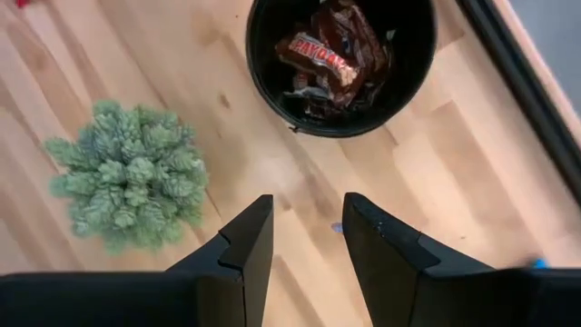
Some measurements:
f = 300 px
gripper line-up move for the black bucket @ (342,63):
1.4 inches right, 1.8 inches up
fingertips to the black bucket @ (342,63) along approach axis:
7.1 inches
